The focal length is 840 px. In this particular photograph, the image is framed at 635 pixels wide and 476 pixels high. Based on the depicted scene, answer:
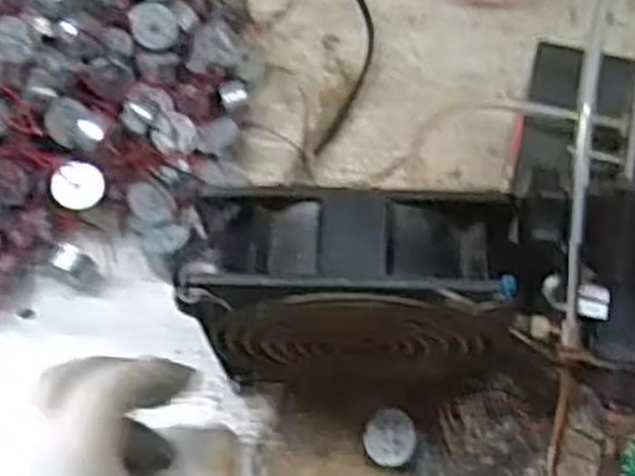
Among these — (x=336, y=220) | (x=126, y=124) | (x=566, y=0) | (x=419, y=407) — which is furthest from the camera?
(x=566, y=0)

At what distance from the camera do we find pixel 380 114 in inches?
18.23

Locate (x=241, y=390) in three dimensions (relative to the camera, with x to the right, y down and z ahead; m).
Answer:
(-0.035, 0.071, 0.396)

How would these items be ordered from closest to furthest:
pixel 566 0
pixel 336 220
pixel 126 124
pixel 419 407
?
pixel 336 220 < pixel 419 407 < pixel 126 124 < pixel 566 0

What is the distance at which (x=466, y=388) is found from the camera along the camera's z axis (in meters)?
0.39

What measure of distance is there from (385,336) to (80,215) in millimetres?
177

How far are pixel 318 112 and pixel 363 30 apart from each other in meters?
0.06

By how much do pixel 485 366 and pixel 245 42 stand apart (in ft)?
0.73

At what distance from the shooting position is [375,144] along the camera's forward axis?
454mm

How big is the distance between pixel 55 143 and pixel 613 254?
0.28 m

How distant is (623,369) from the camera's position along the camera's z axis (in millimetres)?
267

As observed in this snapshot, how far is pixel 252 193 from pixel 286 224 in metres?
0.02

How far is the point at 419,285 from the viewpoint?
0.970 feet

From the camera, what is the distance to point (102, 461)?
29.7cm

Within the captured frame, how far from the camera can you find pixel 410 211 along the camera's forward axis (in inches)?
12.05

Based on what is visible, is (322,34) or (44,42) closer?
(44,42)

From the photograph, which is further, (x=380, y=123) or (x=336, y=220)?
(x=380, y=123)

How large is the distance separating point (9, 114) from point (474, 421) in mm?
265

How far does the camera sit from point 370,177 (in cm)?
44.9

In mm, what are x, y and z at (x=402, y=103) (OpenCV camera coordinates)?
(47, -75, 466)

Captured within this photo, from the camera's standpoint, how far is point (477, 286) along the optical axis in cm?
29.2

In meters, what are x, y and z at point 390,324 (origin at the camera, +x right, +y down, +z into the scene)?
(0.028, 0.033, 0.321)

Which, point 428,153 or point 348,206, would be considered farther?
point 428,153
